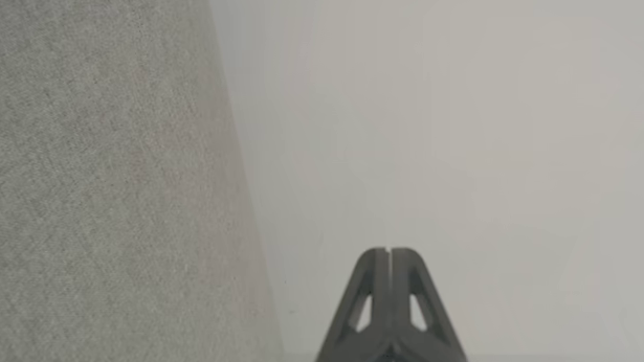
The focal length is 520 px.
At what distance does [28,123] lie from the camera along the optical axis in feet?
0.625

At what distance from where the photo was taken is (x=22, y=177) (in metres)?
0.187

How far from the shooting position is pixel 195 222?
0.318 metres

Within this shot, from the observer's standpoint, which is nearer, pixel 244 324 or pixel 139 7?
pixel 139 7

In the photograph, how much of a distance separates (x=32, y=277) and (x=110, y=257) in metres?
0.043

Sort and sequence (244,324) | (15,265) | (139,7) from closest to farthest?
(15,265)
(139,7)
(244,324)

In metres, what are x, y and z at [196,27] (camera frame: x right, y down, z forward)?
(-0.079, -0.098, 0.336)

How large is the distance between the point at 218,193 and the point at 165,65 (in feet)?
0.326

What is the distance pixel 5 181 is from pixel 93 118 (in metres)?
0.051

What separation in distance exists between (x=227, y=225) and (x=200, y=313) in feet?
0.242

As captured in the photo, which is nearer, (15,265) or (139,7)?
(15,265)

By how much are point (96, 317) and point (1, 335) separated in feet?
0.152

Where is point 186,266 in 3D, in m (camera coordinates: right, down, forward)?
(-0.076, 0.048, 0.305)

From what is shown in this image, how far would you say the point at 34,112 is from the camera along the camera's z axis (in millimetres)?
193

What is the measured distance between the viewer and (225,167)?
37.9cm

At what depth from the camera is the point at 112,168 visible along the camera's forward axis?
0.773 feet

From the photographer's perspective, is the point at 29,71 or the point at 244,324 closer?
the point at 29,71

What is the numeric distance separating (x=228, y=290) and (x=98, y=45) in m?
0.198

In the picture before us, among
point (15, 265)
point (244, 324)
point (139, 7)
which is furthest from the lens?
point (244, 324)

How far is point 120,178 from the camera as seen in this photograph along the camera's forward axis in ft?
0.792

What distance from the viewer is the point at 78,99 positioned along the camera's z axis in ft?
0.708

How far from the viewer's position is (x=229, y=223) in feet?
1.252

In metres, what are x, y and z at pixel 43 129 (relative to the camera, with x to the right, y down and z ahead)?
(-0.099, -0.019, 0.197)
